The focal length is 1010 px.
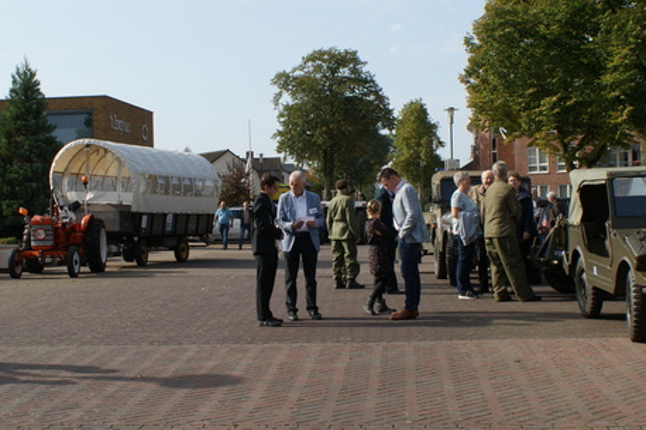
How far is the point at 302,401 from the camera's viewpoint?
729 centimetres

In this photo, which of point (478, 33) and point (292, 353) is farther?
point (478, 33)

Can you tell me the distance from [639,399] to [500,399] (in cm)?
97

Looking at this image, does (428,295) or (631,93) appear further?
(631,93)

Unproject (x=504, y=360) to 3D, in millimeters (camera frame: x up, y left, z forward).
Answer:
(-1284, -1605, 8907)

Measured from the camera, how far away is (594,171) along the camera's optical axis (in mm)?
11612

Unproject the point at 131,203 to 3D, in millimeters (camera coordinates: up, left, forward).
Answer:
(279, 4631, 24544)

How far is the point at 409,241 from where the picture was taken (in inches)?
467

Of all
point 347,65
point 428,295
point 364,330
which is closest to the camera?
point 364,330

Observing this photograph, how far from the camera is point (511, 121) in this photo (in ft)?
138

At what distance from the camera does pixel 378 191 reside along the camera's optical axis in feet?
51.7

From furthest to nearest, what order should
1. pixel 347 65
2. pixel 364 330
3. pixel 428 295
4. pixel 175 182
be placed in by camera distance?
pixel 347 65 > pixel 175 182 > pixel 428 295 > pixel 364 330

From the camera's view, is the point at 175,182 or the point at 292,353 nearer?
the point at 292,353

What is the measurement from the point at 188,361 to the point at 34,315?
5237 millimetres

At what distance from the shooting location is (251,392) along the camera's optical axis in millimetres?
7642

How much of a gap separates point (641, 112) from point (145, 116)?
3746 cm

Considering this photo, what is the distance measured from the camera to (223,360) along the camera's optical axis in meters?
9.20

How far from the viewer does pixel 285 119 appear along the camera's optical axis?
78.3m

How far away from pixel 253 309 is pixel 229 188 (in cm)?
5117

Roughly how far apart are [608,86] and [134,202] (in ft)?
68.6

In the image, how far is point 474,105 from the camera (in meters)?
42.9

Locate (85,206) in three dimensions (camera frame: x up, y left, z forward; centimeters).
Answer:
(20, 556, 2375)

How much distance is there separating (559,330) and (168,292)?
791 centimetres
